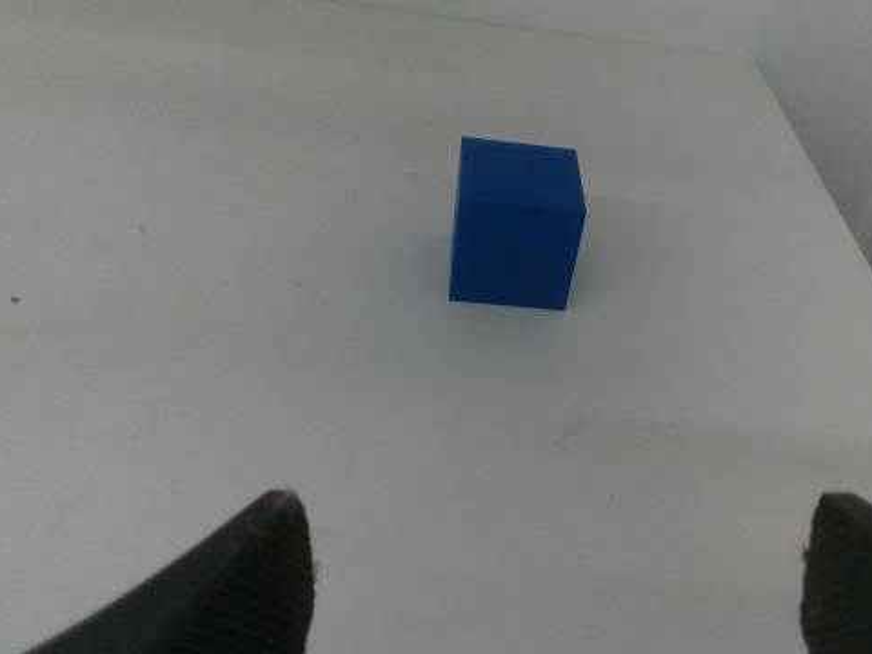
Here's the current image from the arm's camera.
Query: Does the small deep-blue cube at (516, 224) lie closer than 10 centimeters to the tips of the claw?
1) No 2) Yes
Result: 1
